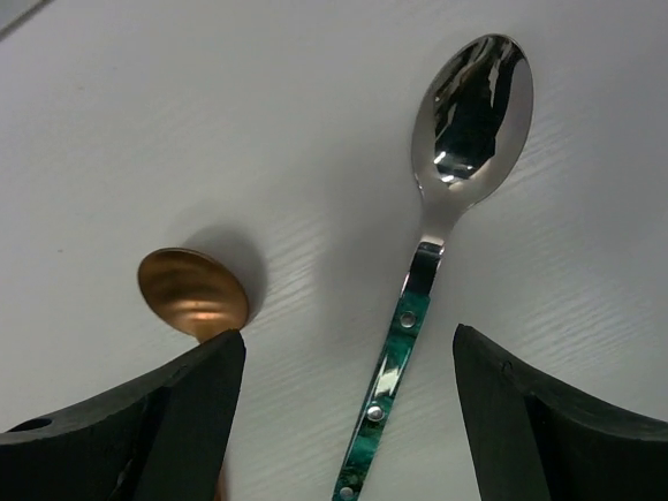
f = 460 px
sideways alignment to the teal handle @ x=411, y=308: right: 2.6 centimetres
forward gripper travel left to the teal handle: 3.3 centimetres
